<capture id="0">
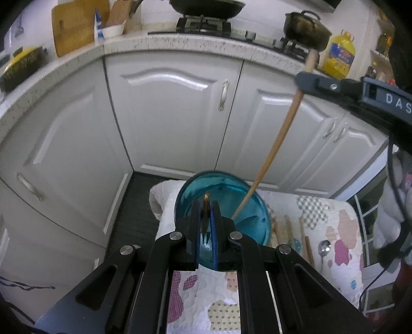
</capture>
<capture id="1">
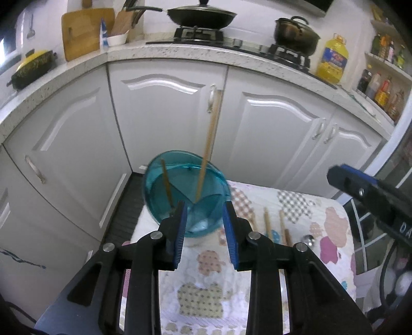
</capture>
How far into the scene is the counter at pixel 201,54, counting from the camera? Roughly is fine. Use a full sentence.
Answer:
The counter at pixel 201,54 is at a depth of 0.38 m.
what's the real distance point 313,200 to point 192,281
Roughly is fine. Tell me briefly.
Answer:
Going straight from point 313,200 to point 192,281 covers 0.38 m.
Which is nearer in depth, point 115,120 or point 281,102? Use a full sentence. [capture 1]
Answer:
Of point 281,102 and point 115,120, the one nearer the lens is point 281,102.
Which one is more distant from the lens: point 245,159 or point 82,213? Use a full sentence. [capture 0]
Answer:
Of point 245,159 and point 82,213, the one sitting further away is point 245,159.
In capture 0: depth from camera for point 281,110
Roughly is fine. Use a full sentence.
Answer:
Relative to the camera, point 281,110 sits at a depth of 0.47 m.
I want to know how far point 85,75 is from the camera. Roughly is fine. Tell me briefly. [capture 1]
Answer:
From the lens, point 85,75 is about 0.34 m away.
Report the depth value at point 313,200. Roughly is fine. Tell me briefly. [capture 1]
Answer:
The photo places point 313,200 at a depth of 0.37 m.
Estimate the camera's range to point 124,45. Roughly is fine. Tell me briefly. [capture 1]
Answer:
Measured from the camera, point 124,45 is 0.49 m away.
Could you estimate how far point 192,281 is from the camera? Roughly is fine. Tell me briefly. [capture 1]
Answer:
Along the camera's viewing axis, point 192,281 is 0.23 m out.
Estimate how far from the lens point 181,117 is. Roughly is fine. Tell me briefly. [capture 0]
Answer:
Measured from the camera, point 181,117 is 0.55 m away.
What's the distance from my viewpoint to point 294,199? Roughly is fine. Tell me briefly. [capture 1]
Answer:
Looking through the camera, point 294,199 is about 0.37 m away.
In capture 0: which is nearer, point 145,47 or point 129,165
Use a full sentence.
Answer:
Of point 145,47 and point 129,165, the lower depth value goes to point 145,47.
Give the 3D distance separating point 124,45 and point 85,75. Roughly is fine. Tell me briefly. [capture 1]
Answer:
From point 124,45 to point 85,75 it is 0.29 m.
